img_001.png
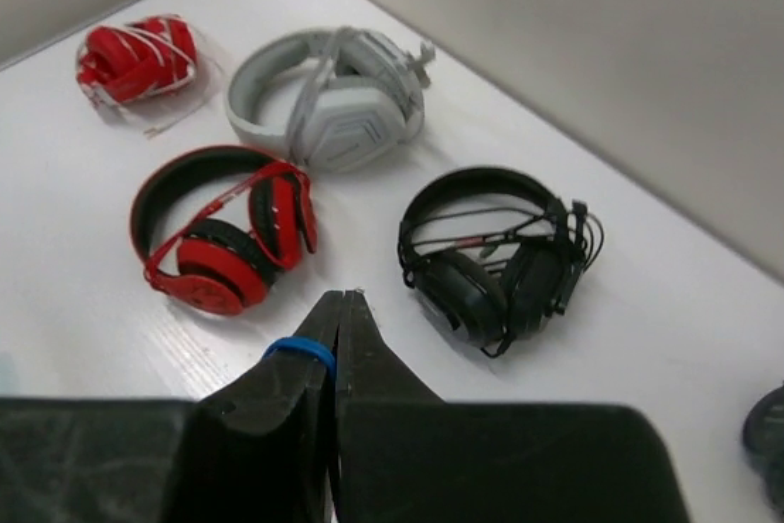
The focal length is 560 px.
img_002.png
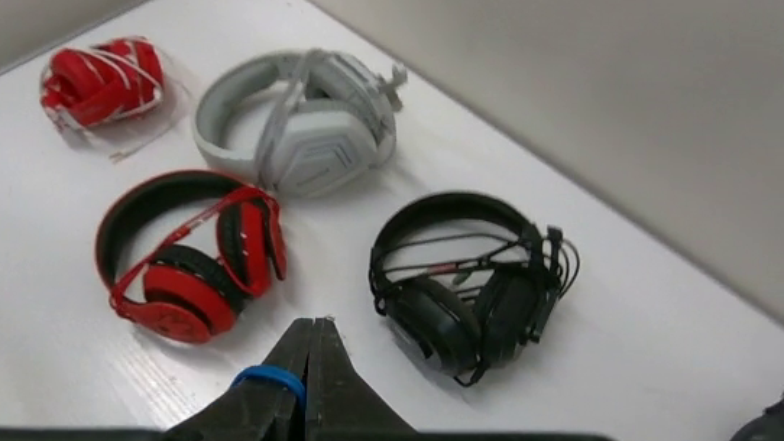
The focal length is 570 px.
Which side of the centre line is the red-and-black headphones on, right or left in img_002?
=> left
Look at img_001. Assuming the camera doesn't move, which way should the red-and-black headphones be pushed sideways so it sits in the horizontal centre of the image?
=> right
